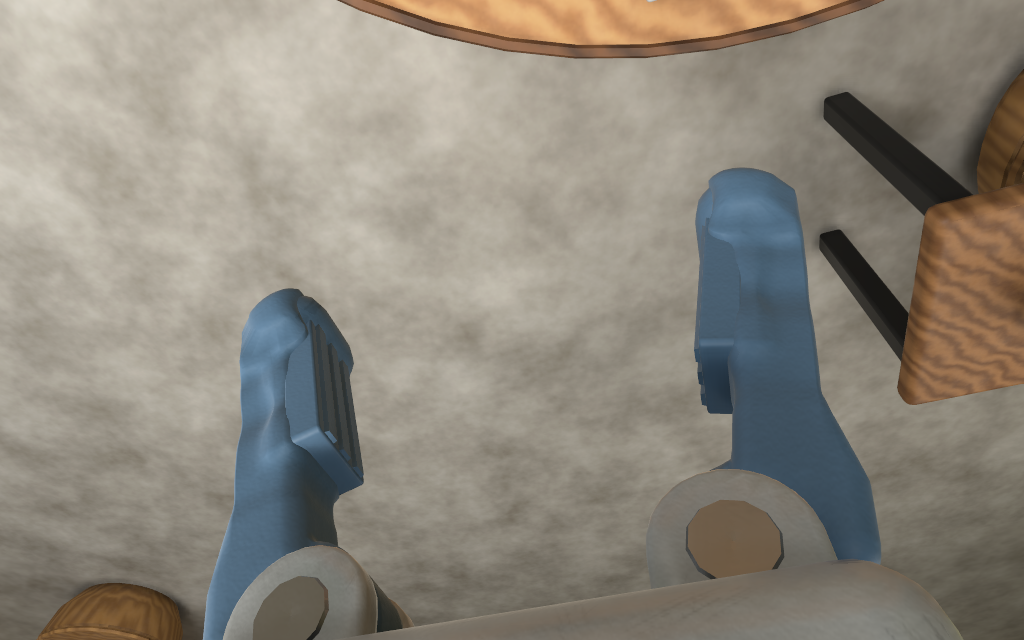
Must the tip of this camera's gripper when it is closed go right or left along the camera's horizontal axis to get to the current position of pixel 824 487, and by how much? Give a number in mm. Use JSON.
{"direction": "right", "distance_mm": 34}

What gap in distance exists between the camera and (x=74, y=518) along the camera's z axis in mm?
2540

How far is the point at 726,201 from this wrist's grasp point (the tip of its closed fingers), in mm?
44

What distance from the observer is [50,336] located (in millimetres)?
1897

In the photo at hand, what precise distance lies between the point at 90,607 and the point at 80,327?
1.627m

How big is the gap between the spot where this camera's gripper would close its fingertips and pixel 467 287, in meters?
1.699

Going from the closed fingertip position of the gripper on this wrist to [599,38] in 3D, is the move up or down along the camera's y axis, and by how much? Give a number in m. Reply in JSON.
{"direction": "up", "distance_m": 0.273}

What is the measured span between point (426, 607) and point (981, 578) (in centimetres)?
280.3

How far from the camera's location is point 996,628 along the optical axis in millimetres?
3477

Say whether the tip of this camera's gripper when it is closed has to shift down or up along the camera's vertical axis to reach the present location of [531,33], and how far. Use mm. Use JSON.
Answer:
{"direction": "up", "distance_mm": 276}

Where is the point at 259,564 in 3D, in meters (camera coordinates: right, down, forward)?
(-0.033, 0.032, 0.080)

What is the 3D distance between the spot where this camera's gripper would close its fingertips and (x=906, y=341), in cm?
139.1

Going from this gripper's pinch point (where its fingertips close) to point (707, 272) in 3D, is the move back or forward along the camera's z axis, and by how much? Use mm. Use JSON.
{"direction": "back", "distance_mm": 29}

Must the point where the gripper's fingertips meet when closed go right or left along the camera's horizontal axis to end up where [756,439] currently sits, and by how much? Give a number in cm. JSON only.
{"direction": "right", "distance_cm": 2.9}

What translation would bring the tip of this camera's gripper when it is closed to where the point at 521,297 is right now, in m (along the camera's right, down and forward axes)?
(0.029, -0.059, 1.721)

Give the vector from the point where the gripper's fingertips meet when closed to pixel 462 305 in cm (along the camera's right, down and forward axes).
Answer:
(-14.9, -3.5, 173.6)

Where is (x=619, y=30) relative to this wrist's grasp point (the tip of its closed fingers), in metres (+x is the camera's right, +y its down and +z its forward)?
(0.108, -0.279, 0.487)

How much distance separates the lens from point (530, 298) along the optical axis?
1.847 metres

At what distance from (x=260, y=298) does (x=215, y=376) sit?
0.399 m

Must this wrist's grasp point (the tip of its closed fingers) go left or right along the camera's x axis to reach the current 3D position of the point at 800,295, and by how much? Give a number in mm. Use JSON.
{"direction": "right", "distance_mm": 42}
